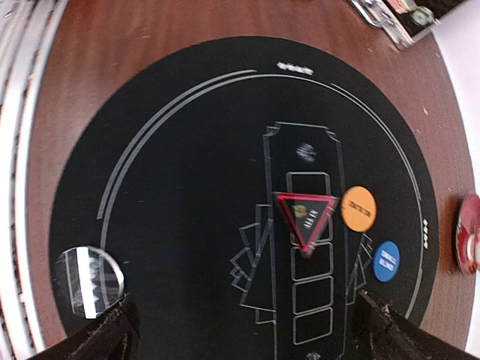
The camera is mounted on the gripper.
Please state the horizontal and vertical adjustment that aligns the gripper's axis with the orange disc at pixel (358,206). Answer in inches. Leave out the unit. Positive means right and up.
(4.8, -1.7)
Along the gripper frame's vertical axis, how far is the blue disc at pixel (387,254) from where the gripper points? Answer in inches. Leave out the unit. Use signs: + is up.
-4.0
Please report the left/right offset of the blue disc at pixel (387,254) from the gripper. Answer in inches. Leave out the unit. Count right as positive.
6.7
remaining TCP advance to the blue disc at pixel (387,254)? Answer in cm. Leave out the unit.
14.1
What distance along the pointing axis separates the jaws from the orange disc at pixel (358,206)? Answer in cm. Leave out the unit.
16.0
